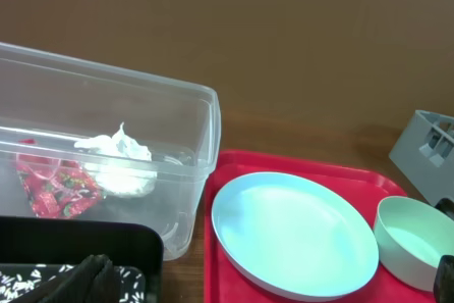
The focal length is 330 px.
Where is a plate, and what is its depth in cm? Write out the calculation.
Location: (295, 237)
Opposite edges: (213, 205), (375, 270)
Apparent span = sqrt((375 - 213)**2 + (270 - 205)**2) = 175 px
True span ~ 18.0 cm
Depth = focal length * true span / apparent span = 330 * 18.0 / 175 = 33.9 cm
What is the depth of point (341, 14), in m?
0.57
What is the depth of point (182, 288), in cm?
27.8
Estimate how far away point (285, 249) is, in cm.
34.6
